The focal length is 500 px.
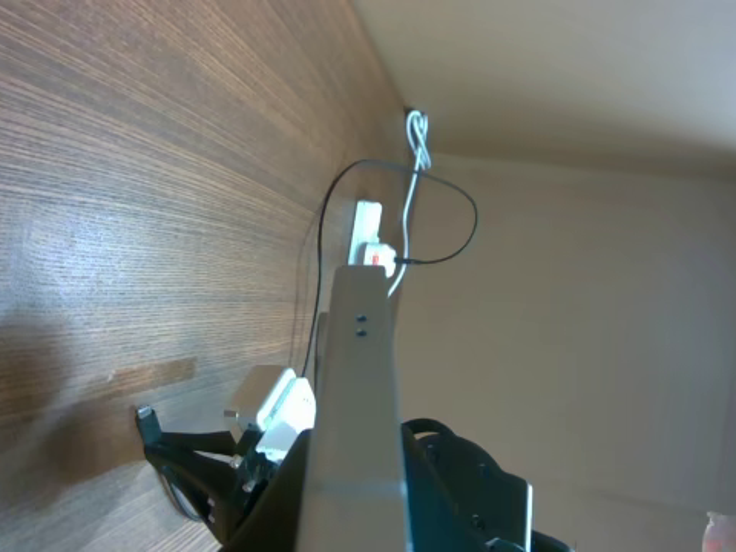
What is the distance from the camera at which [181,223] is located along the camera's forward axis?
1.057 ft

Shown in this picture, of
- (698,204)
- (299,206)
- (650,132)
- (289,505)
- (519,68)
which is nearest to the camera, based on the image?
(289,505)

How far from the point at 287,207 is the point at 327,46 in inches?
6.74

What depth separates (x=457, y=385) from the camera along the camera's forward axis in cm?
104.6

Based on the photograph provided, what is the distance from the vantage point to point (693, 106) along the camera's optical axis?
2.211ft

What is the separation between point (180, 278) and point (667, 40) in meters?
0.539

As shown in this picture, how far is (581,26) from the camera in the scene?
0.522 metres

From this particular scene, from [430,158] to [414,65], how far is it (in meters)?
0.400

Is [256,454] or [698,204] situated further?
[698,204]

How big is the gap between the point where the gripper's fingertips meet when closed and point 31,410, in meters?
0.214

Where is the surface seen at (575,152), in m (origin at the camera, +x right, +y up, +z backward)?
(0.388, 0.231, -0.938)

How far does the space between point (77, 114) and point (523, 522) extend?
0.282m

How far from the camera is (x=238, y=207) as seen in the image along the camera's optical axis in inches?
15.22

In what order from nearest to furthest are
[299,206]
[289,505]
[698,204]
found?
[289,505] < [299,206] < [698,204]

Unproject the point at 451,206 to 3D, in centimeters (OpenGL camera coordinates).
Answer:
(17.6, 14.8, -106.2)

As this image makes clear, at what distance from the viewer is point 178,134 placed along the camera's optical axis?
0.305m

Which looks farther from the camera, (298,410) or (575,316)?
(575,316)

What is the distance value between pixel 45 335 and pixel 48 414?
0.042 metres

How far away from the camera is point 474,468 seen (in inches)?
9.57

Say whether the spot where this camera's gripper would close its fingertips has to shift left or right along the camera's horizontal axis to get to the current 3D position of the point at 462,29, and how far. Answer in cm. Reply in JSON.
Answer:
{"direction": "right", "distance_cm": 11.1}

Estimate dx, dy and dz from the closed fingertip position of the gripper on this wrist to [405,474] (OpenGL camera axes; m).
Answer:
(0.009, 0.003, 0.017)

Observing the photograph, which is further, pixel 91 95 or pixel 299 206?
pixel 299 206

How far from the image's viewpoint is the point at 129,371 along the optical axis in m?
0.296

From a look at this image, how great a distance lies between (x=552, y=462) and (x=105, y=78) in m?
1.020

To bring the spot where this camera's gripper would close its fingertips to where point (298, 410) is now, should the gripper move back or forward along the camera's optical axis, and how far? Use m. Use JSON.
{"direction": "forward", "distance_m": 0.173}

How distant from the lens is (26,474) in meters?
0.237

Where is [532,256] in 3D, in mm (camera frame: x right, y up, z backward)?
(335, 39, -1023)
